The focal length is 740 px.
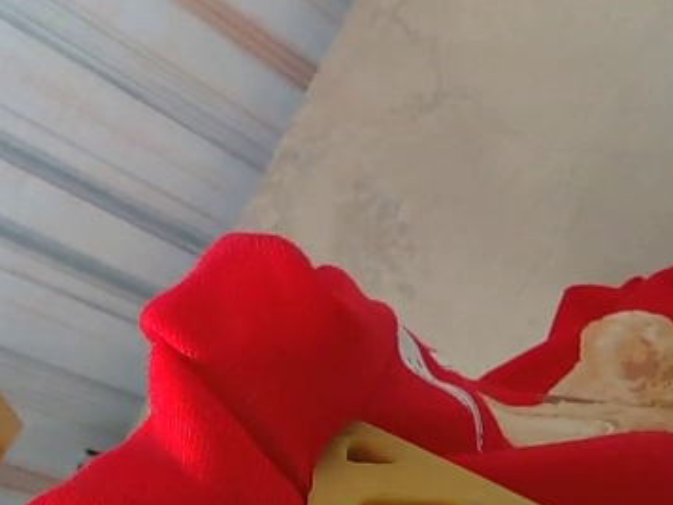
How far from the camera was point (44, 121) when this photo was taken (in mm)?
697

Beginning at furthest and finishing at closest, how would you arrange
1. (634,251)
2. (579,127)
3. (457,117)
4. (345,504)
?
(457,117) > (579,127) > (634,251) > (345,504)

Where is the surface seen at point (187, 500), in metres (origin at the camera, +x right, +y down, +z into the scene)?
(-0.014, 0.022, 0.069)

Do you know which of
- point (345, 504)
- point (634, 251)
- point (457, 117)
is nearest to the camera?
point (345, 504)

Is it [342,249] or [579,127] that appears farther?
[342,249]

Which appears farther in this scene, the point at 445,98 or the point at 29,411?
the point at 29,411

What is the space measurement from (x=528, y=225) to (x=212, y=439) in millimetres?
429

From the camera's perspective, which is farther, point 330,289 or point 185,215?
point 185,215

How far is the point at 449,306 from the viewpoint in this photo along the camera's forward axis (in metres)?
0.501

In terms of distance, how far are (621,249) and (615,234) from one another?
0.010 m

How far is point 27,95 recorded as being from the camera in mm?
683

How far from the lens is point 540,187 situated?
0.482 m

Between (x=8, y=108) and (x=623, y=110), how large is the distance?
0.535 meters

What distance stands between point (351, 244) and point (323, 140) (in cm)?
14.2

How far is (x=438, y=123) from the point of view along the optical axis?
0.585 meters

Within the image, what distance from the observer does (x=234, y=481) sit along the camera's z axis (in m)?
0.071

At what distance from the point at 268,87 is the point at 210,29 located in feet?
0.304

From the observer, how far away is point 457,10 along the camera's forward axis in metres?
0.627

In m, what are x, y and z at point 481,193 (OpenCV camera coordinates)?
(0.100, -0.042, 0.520)

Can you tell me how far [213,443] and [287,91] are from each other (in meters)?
0.781

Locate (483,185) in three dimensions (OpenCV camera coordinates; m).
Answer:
(0.102, -0.047, 0.521)

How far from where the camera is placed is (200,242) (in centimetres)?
81.2

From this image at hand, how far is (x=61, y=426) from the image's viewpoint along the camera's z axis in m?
0.780
